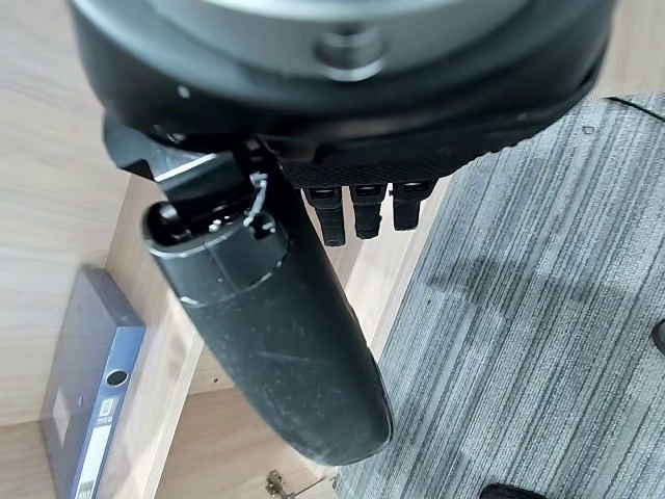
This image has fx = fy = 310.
* **lens-to-surface at (22, 324) distance (cm):** 50.2
* **camera-to-surface at (461, 232) distance (cm):** 63.8
* **front-most of the surface at (383, 31), the surface at (330, 456):** surface at (383, 31)
* **viewer distance to the surface at (461, 218) (cm):** 64.1
* **depth to the surface at (351, 441) (cm):** 9.1
* **the surface at (477, 236) distance from lens (cm):** 61.8
